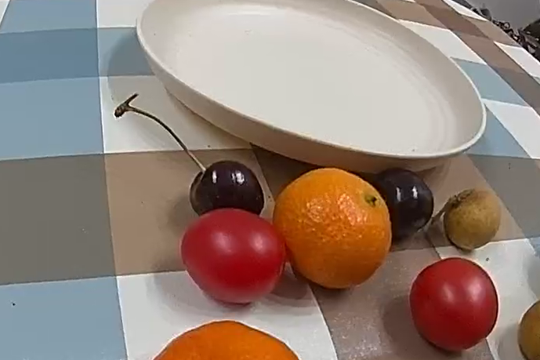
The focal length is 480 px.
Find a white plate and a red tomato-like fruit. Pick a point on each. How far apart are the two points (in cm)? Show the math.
White plate: at (306, 74), depth ~ 35.4 cm
Red tomato-like fruit: at (233, 251), depth ~ 19.3 cm
Offset in the image plane ~ 15.1 cm
Depth offset = 35.4 - 19.3 = 16.1 cm
Straight-line distance = sqrt(offset in the image plane**2 + depth offset**2) = sqrt(15.1**2 + 16.1**2) = 22.1 cm
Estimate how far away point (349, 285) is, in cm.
21.5
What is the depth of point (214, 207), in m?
0.227
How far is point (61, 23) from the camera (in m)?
0.373
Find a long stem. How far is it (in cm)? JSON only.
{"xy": [124, 106], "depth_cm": 29.5}
